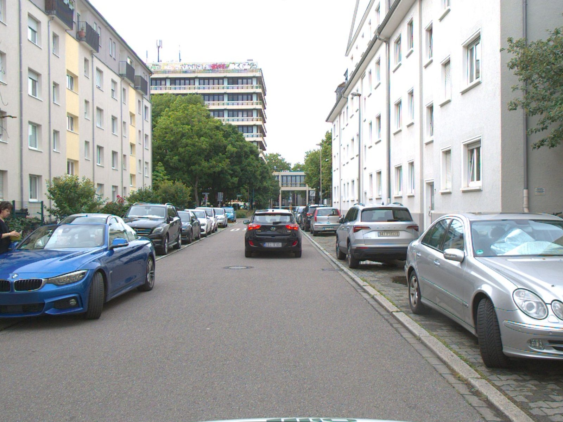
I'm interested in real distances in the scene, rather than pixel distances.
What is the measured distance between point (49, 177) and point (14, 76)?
6339 mm

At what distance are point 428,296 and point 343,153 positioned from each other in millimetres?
43919

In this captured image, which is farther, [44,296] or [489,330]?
[44,296]

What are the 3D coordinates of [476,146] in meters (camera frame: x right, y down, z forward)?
(6.23, -1.97, 18.11)

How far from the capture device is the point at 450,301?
688 cm

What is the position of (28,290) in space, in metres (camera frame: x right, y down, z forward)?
(-3.32, 0.99, 7.47)

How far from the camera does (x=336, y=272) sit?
1366cm

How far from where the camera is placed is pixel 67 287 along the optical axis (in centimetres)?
768

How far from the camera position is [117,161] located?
1880 inches

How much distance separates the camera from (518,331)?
5.05m

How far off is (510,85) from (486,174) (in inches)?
103

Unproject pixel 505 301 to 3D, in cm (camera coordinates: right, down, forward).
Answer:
(205, 79, 520)

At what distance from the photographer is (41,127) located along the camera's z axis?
32090 mm

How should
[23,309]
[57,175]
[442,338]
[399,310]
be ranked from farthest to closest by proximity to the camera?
[57,175], [399,310], [23,309], [442,338]

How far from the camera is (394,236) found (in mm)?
13855

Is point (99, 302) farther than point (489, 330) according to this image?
Yes

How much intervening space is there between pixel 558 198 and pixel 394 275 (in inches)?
240

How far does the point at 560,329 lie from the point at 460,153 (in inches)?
592

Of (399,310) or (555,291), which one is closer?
(555,291)

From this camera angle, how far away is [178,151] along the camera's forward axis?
73.1 m

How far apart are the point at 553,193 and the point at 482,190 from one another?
6.69 ft

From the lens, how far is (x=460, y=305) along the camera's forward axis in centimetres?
649

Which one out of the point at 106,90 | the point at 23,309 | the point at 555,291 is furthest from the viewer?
the point at 106,90
